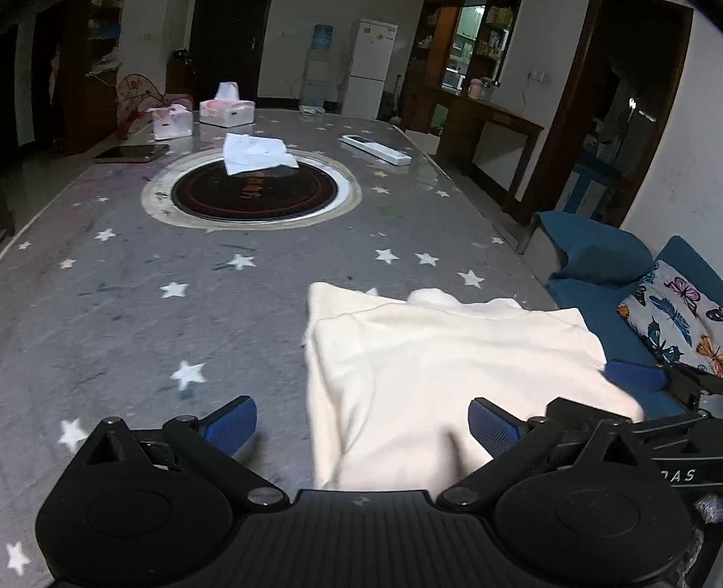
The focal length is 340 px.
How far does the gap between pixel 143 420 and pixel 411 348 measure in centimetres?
18.0

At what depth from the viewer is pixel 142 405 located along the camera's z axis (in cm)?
17.0

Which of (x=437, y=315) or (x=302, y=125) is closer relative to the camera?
(x=437, y=315)

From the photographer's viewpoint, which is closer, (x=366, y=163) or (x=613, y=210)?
(x=366, y=163)

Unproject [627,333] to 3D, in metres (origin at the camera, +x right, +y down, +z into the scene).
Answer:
(0.932, 0.053, 0.912)

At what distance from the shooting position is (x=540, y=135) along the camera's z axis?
1.910m

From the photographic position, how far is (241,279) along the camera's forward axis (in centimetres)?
27.1

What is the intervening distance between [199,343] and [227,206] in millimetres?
218

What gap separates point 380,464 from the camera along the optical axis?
14.7 cm

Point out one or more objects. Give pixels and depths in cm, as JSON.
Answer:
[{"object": "table", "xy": [136, 293], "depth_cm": 23.3}]

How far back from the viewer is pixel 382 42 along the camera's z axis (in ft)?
10.320

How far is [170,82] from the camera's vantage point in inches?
108.04

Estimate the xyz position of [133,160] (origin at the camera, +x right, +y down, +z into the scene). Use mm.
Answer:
(-395, -271, 430)

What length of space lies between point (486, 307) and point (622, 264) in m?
1.201

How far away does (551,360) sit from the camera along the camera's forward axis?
238 millimetres

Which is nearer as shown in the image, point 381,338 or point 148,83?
point 381,338

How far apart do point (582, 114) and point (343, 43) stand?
130.94 inches

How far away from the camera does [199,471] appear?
69 millimetres
